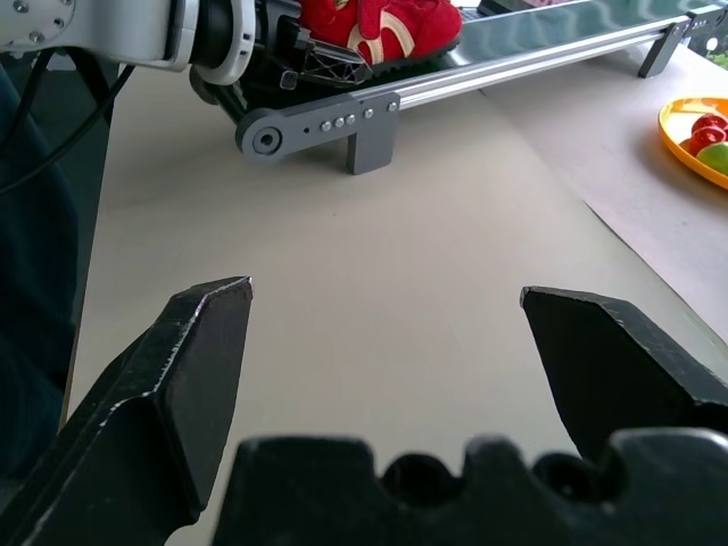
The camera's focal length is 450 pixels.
> For this photo, is the surface at (x=539, y=284) or the surface at (x=526, y=214) closer to the camera?
The surface at (x=539, y=284).
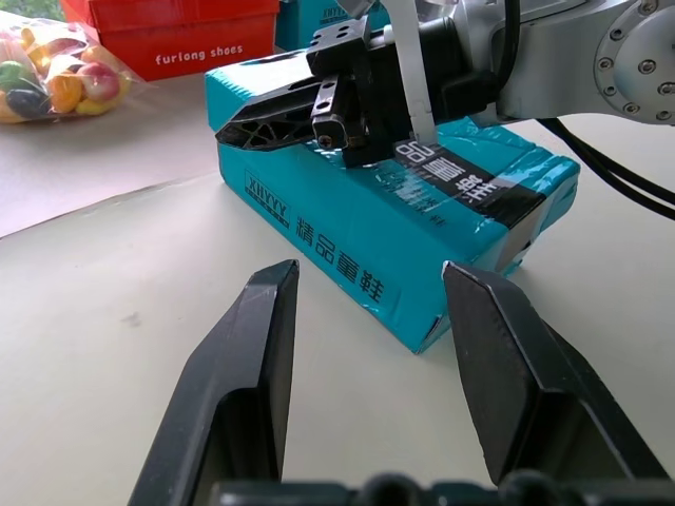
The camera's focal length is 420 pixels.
> For this photo, is the surface at (x=649, y=22) or the surface at (x=117, y=400) closer to the camera?
The surface at (x=649, y=22).
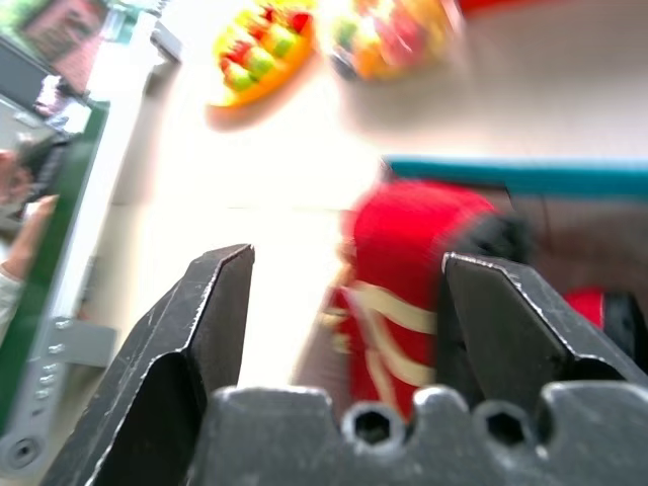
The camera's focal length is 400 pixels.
> For this photo, is the surface at (x=485, y=260) or the surface at (x=349, y=300) closer to the camera?
The surface at (x=485, y=260).
